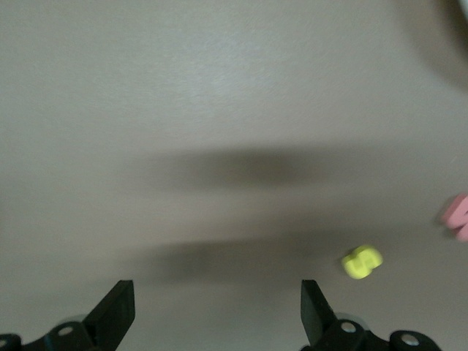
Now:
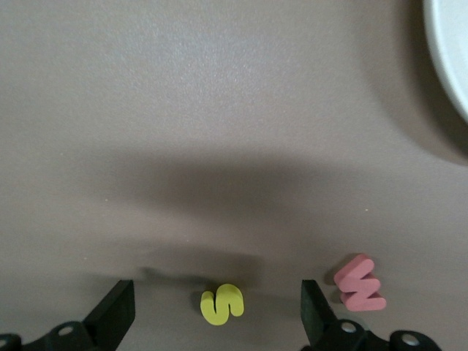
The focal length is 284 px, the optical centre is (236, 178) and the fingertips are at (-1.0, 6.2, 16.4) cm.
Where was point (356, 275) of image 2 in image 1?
[460, 212]
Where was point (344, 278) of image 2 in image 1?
[451, 217]
